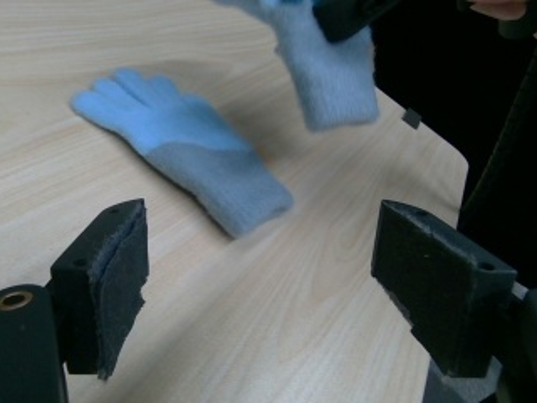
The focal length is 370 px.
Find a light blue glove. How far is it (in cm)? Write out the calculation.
Pixel: (166, 121)
Edge pixels: (107, 79), (277, 215)
Apparent size = sqrt((277 - 107)^2 + (215 - 79)^2) = 218 px
Actual size: about 13.2 cm
Distance from the camera = focal length * actual size / apparent size = 370 * 13.2 / 218 = 22.4 cm
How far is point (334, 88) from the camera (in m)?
0.179
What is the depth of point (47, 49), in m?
0.226
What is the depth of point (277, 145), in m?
0.271
